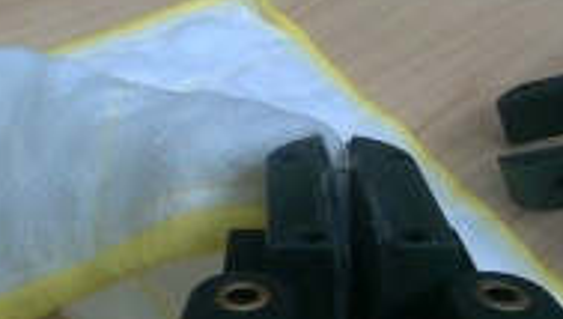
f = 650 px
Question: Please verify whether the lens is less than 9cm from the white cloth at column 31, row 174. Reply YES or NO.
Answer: NO

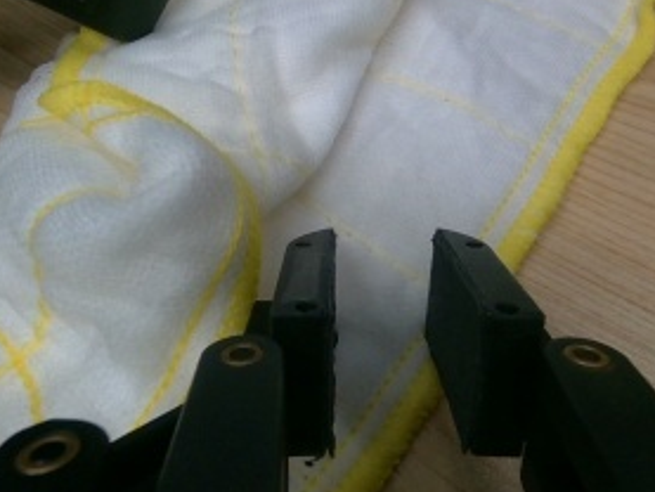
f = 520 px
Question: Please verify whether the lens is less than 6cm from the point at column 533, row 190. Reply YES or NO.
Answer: NO

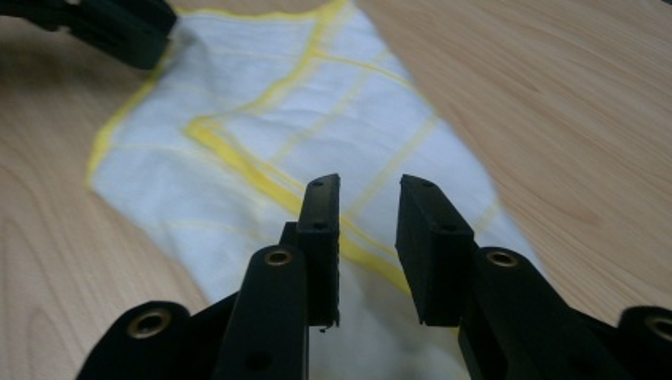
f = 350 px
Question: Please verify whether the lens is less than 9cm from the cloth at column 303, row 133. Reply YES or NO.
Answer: NO

